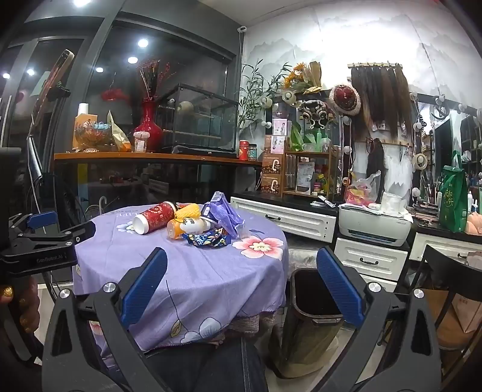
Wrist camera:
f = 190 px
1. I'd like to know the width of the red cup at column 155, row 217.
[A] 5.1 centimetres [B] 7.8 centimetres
B
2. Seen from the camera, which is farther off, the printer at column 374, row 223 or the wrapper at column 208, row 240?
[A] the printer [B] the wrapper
A
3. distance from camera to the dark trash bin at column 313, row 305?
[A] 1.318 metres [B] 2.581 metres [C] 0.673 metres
C
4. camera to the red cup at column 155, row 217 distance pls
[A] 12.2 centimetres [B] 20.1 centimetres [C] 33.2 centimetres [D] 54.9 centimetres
D
